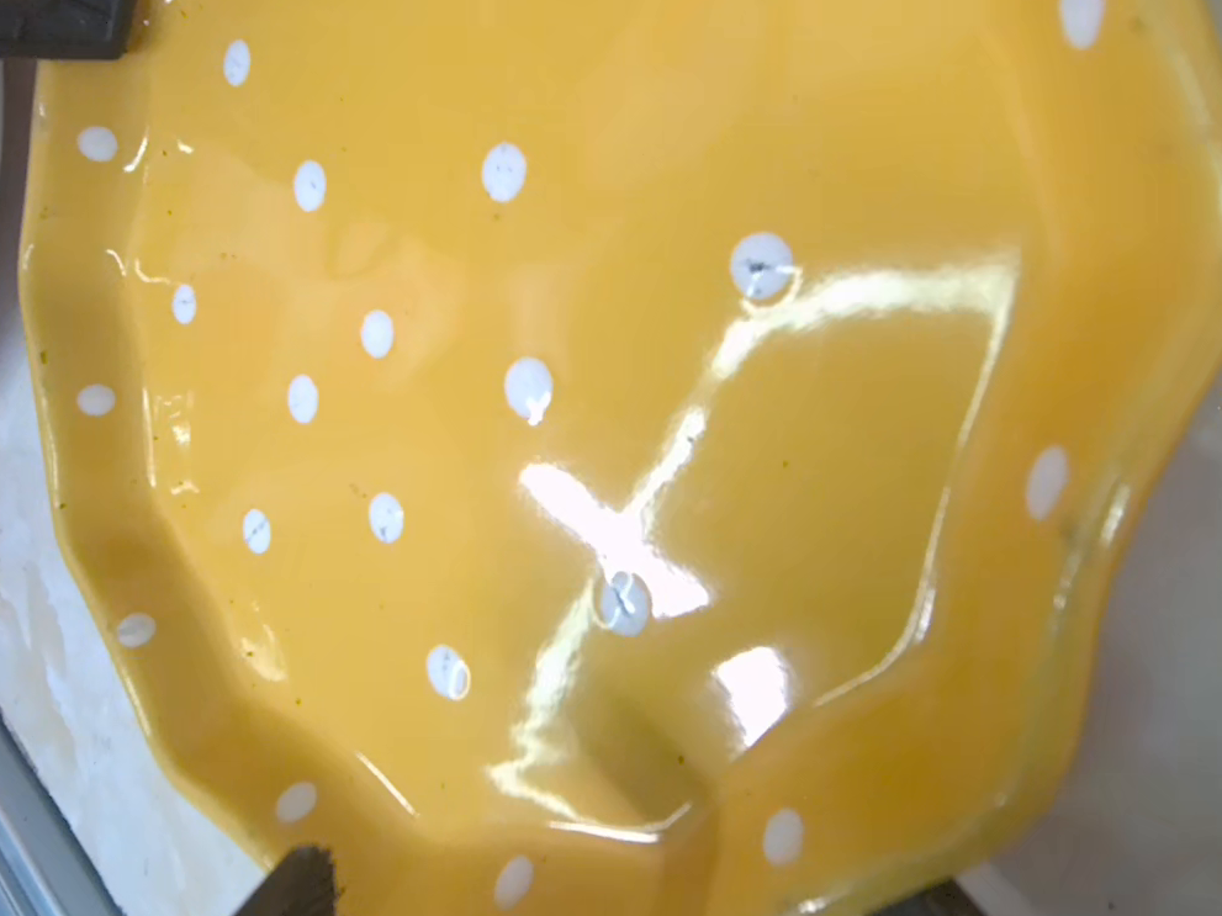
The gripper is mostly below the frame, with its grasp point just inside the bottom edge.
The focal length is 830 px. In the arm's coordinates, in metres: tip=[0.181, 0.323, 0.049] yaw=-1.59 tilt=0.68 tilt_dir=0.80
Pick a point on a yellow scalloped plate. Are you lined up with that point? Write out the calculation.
Yellow scalloped plate: at (639, 261)
Spot straight below the gripper: (677, 802)
Gap right in the image: about -0.004 m
Gap up in the image: about 0.070 m
Image right, in the arm's axes = (cos(yaw), sin(yaw)) = (cos(-1.59), sin(-1.59)) = (-0.019, -1.000)
Image up, in the arm's axes = (-sin(yaw), cos(yaw)) = (1.000, -0.019)
Move = gap right * image right + gap up * image up = -0.004 * (-0.019, -1.000) + 0.070 * (1.000, -0.019) = (0.070, 0.003) m
Goal = tip + move = (0.181, 0.323) + (0.070, 0.003) = (0.251, 0.326) m
Length of the move = sqrt(0.070^2 + 0.003^2) = 0.070 m
Lined up (within 0.02 m)? 0.070 >= 0.02, so no
